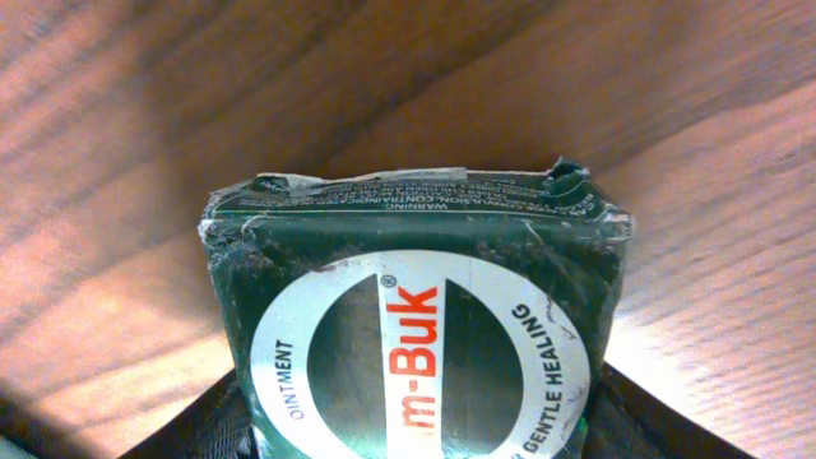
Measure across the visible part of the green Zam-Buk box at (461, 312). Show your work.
Physical size ≈ 6.3 cm
Opposite edges: (226, 323), (613, 306)
Size in pixels = √((613 − 226)² + (323 − 306)²) = 387 px
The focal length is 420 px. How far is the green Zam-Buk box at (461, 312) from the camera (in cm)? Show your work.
Distance = focal length × physical size / size in pixels = 420 × 6.3 / 387 = 6.8 cm
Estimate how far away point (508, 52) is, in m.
0.068
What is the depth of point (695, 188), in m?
0.077
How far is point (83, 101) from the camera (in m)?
0.074
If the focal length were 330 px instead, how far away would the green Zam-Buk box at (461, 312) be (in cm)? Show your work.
Distance = focal length × physical size / size in pixels = 330 × 6.3 / 387 = 5.4 cm
